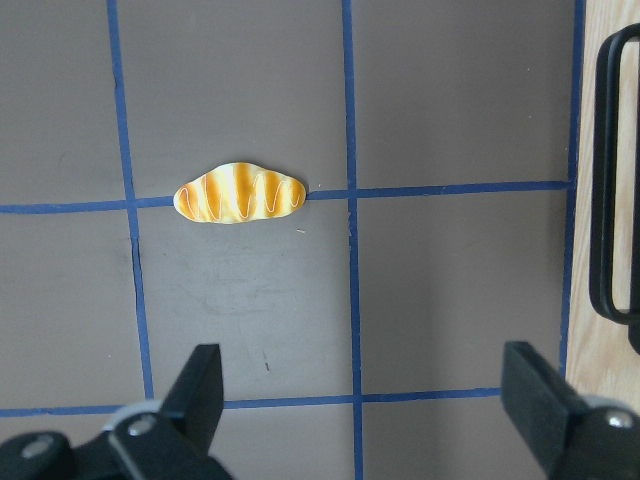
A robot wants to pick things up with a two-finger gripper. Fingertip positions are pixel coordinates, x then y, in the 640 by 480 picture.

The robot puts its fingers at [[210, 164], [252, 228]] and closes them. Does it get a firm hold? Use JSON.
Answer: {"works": true}

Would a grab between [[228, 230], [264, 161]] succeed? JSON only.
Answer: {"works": true}

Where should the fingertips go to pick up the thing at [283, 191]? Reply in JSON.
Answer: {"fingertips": [[241, 153], [243, 230]]}

